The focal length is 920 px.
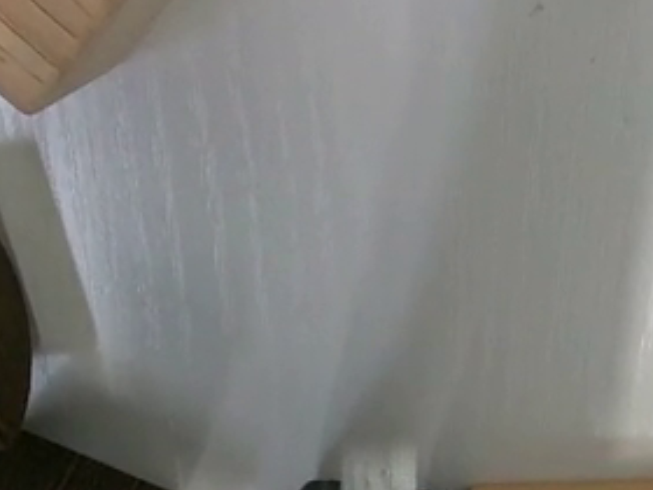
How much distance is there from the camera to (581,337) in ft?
0.439

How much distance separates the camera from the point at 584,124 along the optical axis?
0.406 feet

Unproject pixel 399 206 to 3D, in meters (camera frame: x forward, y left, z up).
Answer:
(0.129, -0.010, 0.005)

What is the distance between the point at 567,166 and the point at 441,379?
0.036m

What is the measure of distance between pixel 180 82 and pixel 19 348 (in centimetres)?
4.4

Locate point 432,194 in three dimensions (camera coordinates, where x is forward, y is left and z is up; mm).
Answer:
(128, -15, 7)

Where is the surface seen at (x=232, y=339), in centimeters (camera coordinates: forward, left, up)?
(13.8, 1.4, -1.4)

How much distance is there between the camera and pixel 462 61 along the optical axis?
122mm

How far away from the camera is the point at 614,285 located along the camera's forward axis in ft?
0.429

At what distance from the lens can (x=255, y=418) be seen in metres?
0.142

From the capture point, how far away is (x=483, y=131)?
125 millimetres

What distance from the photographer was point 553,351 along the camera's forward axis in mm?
135

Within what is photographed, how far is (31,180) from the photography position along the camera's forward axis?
0.431 feet

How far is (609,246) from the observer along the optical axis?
129 mm

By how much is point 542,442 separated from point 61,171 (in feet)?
0.267

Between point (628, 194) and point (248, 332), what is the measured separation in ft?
0.190

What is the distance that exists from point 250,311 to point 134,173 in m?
0.025

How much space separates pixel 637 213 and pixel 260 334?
0.057 meters
